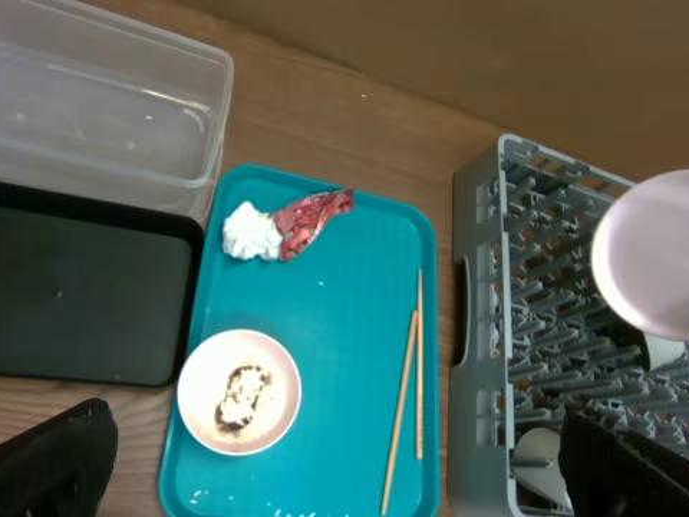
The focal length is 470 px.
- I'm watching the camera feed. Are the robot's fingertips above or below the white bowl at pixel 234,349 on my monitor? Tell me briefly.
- In the image, the robot's fingertips are below the white bowl at pixel 234,349.
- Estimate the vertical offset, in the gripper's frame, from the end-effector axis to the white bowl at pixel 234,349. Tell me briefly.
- Move 0.225 m down.
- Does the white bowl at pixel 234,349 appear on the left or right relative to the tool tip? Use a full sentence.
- Relative to my fingers, the white bowl at pixel 234,349 is on my left.
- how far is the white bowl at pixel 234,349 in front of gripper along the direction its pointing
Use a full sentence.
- In the gripper's forward direction, the gap from the tips to the white bowl at pixel 234,349 measures 0.324 m.
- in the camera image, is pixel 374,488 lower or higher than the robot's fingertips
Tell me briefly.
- In the camera image, pixel 374,488 appears lower than the robot's fingertips.
